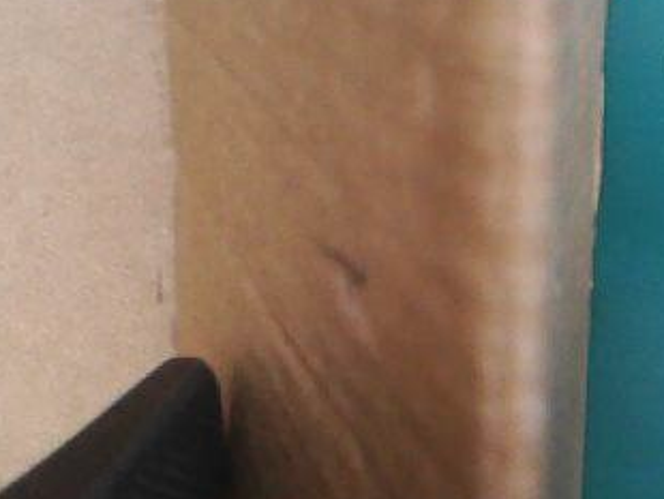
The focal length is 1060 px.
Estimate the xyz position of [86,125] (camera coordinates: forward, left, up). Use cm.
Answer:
(18.2, 4.0, 2.1)

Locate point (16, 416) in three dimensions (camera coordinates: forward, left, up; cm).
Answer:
(20.4, 5.6, -3.0)

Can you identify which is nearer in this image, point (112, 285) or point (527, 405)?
point (527, 405)

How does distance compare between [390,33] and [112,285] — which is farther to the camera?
[112,285]

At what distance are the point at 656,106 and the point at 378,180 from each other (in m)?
0.081

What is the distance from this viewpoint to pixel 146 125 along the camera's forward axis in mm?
178

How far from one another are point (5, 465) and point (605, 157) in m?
0.123

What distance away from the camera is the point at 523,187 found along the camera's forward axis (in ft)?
0.255

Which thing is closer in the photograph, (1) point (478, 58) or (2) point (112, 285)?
(1) point (478, 58)

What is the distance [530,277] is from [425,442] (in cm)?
1.8

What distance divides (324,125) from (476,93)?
2.7cm

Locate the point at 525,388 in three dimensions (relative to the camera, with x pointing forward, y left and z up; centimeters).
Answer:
(8.2, -1.5, -1.1)

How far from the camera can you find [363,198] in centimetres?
9.5

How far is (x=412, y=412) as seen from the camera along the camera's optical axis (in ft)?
0.297

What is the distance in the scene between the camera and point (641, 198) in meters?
0.161

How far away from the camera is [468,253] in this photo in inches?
3.15

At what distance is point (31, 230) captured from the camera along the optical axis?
0.191 meters

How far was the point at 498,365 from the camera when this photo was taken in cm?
8.1

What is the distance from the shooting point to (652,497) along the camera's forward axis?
17.7cm
